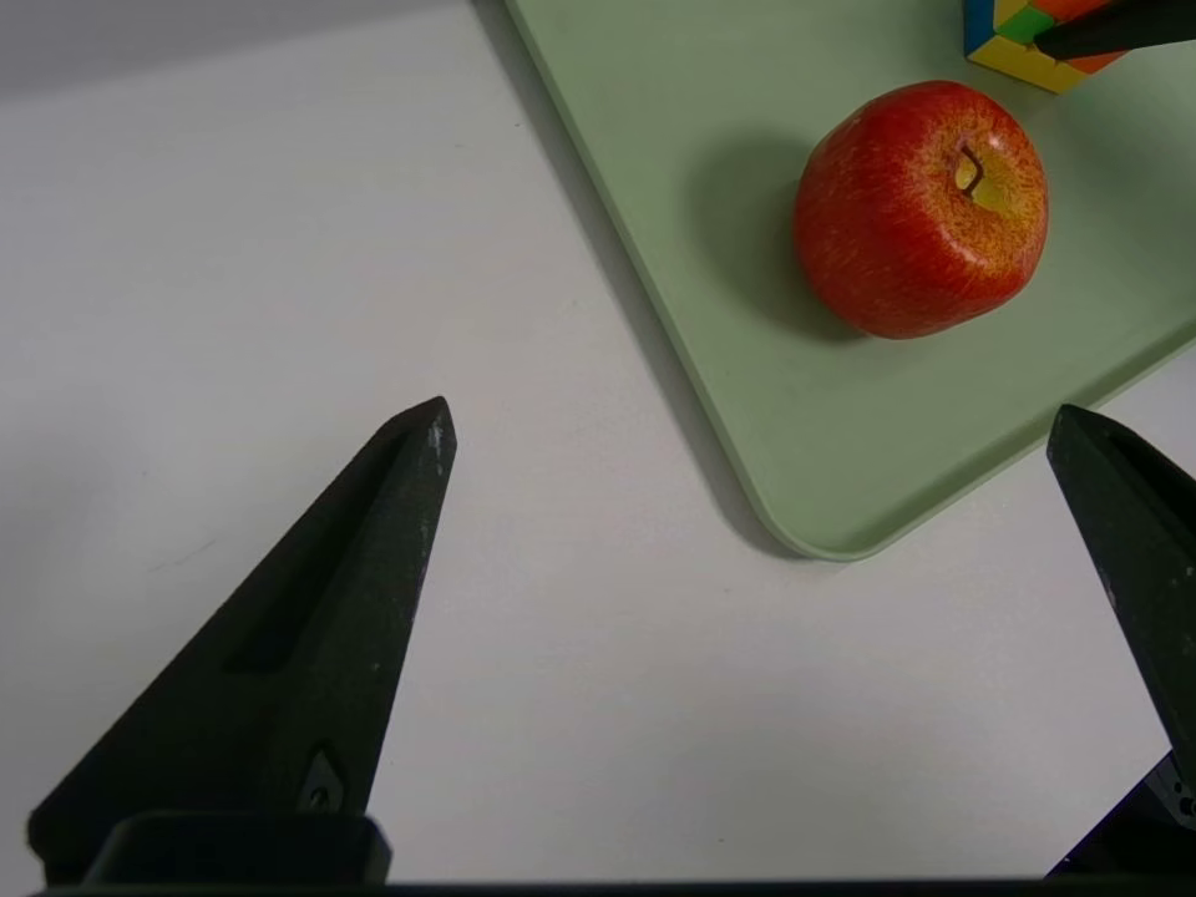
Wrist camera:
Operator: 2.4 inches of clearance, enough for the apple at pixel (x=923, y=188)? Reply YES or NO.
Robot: NO.
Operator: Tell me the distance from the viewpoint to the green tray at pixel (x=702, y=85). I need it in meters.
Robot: 0.290 meters.
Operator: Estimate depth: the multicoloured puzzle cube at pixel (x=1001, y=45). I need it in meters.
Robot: 0.330 meters.
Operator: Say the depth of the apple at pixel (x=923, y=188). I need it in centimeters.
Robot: 23.1 centimeters.
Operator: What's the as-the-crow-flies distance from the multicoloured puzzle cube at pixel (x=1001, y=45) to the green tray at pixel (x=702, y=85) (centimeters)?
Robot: 13.5 centimeters.
